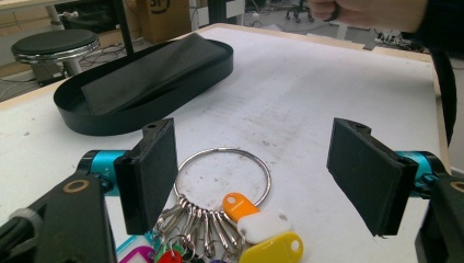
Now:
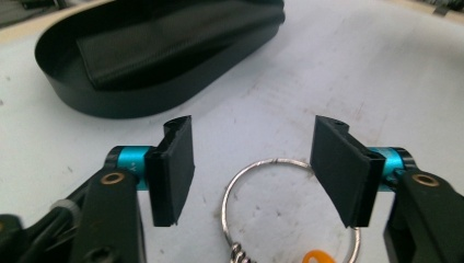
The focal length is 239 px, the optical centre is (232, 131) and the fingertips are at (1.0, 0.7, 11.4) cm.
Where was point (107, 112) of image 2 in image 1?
[101, 130]
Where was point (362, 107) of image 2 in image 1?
[288, 113]
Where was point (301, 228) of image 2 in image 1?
[230, 186]
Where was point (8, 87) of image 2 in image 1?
[32, 124]
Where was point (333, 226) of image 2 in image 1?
[253, 183]
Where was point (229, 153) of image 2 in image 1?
[184, 148]
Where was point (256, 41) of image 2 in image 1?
[212, 78]
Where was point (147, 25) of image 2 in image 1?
[132, 72]
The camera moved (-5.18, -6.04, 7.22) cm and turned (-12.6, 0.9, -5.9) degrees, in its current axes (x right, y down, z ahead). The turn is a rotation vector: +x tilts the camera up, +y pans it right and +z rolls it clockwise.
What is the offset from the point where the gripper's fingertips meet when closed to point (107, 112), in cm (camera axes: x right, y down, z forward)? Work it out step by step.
Same point in image 1: (101, 130)
Lens distortion: small
With the camera's turn undone = (101, 130) rotated by (12.6, -0.9, 5.9) degrees = (95, 62)
Disparity in y = 62 - 112 = -50 px
Pixels from centre = 62 - 131 = -69 px
Depth = (focal length * move down - pixels from centre * move ahead) / disparity = (239 * (-6.04) - (-69) * 7.22) / (-50) = (-1443.56 - (-498.18)) / (-50) = -945.38 / (-50) = 18.9 cm
Right of the camera = (x - centre x) * depth / focal length = (107 - 232) * 18.9 / 239 = -9.9 cm
Down from the camera = (y - centre y) * depth / focal length = (112 - 131) * 18.9 / 239 = -1.5 cm
From the fingertips = (right, down, depth) - fingertips = (-9.9, -1.5, 18.9) - (1.0, 0.7, 11.4) = (-10.9, -2.2, 7.5) cm
Between the fingers? no
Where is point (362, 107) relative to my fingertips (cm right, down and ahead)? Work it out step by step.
Same point in image 1: (288, 113)
Lens distortion: small
With the camera's turn undone = (288, 113) rotated by (12.6, -0.9, 5.9) degrees = (291, 65)
Disparity in x = 291 - 362 = -71 px
Pixels from centre = 291 - 232 = 59 px
Depth = (focal length * move right - pixels from centre * move ahead) / disparity = (239 * (-5.18) - 59 * 7.22) / (-71) = (-1238.02 - 425.98) / (-71) = -1664 / (-71) = 23.4 cm
Right of the camera: about 12.9 cm
Down from the camera: about -2.3 cm
From the fingertips = (right, down, depth) - fingertips = (12.9, -2.3, 23.4) - (1.0, 0.7, 11.4) = (11.9, -3.0, 12.0) cm
Between the fingers? no
